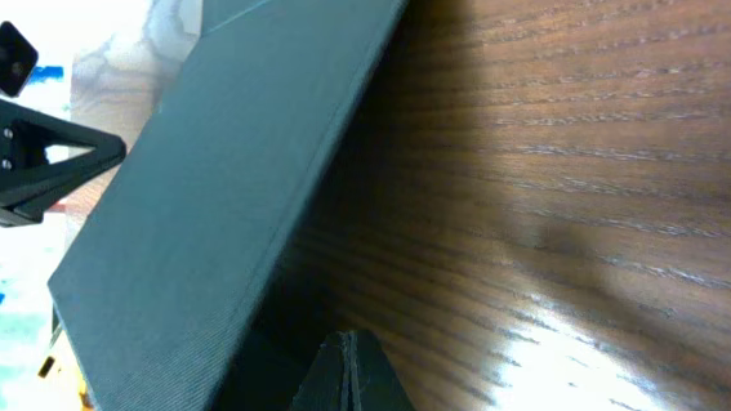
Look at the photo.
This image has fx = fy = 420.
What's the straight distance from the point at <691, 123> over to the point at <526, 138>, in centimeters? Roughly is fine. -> 3 cm
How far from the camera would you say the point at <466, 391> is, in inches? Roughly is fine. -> 5 in
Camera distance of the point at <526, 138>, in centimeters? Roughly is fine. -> 11 cm
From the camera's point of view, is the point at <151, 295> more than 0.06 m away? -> yes
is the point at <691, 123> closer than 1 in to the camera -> no
